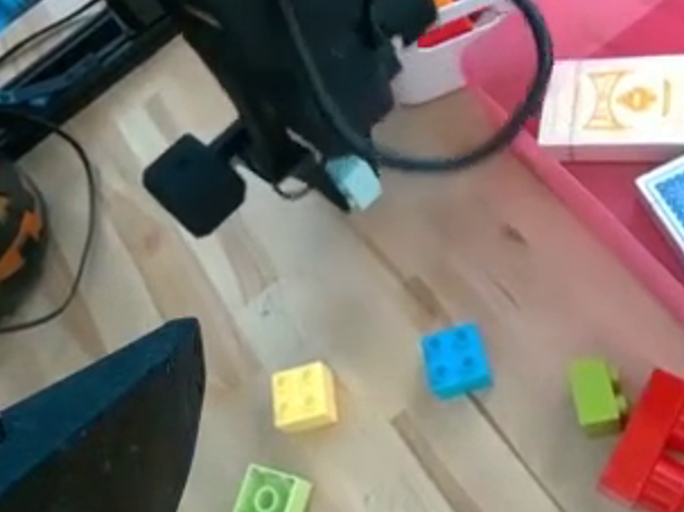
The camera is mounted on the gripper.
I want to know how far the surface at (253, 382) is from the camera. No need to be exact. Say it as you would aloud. Nineteen inches.
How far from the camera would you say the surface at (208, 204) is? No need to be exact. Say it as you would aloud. Fifteen inches.
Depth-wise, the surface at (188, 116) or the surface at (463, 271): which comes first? The surface at (463, 271).
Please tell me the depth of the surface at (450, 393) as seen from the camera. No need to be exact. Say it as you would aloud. Sixteen inches.
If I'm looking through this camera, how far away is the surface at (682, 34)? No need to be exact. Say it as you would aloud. Eighteen inches.
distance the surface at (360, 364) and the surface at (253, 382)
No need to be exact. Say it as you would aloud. Three inches.
